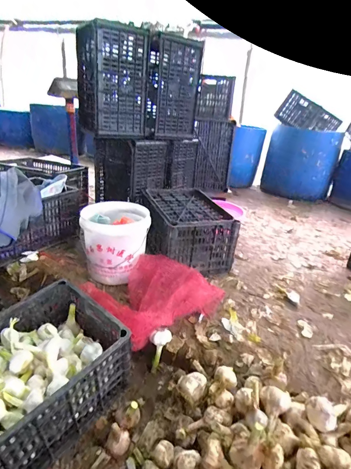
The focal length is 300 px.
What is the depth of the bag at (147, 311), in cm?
100.3
